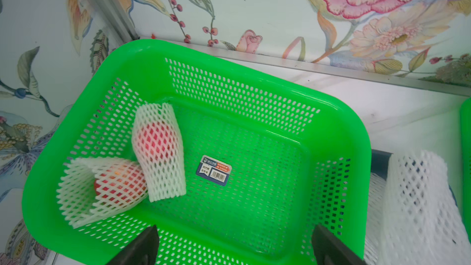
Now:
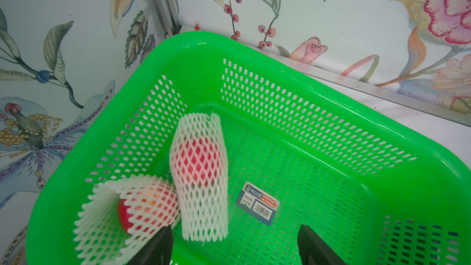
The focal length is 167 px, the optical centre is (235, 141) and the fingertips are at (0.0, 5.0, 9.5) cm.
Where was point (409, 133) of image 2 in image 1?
[311, 93]
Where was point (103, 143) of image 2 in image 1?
[73, 134]
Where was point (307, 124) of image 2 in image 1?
[245, 100]
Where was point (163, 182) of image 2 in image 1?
[129, 161]
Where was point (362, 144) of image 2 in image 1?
[288, 109]
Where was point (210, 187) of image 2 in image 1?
[165, 159]
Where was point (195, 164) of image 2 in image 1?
[150, 142]
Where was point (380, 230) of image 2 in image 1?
[313, 174]
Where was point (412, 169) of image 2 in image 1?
[320, 119]
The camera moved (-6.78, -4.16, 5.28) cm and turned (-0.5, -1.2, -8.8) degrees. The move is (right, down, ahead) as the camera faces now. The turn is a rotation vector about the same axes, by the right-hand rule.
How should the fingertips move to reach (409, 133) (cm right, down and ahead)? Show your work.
In image 1: (311, 93)
Lens distortion: small
With the camera's turn undone = (311, 93) rotated by (0.5, 1.2, 8.8) degrees = (322, 104)
Shift in x = 322 − 409 = -87 px
Pixels from centre = 322 − 235 = 87 px
Depth = (focal length × move right − pixels from centre × move ahead) / shift = (167 × (-6.78) − 87 × 5.28) / (-87) = (-1132.26 − 459.36) / (-87) = -1591.62 / (-87) = 18.3 cm
Right of the camera ≈ 19.0 cm
Down from the camera ≈ -0.7 cm
Offset = (right, down, depth) − fingertips = (19.0, -0.7, 18.3) − (0.0, 5.0, 9.5) = (19.0, -5.7, 8.8) cm
Would closing now pinch that exact spot? no
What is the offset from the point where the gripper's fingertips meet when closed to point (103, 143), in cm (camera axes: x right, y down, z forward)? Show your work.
In image 1: (73, 134)
Lens distortion: small
With the camera's turn undone = (73, 134) rotated by (0.5, 1.2, 8.8) degrees = (82, 109)
Shift in y = 109 − 143 = -34 px
Pixels from centre = 109 − 141 = -32 px
Depth = (focal length × move down − pixels from centre × move ahead) / shift = (167 × (-4.16) − (-32) × 5.28) / (-34) = (-694.72 − (-168.96)) / (-34) = -525.76 / (-34) = 15.5 cm
Right of the camera = (x − centre x) × depth / focal length = (103 − 235) × 15.5 / 167 = -12.3 cm
Down from the camera = (y − centre y) × depth / focal length = (143 − 141) × 15.5 / 167 = 0.2 cm
Offset = (right, down, depth) − fingertips = (-12.3, 0.2, 15.5) − (0.0, 5.0, 9.5) = (-12.3, -4.8, 6.0) cm
Would closing now pinch that exact spot? no
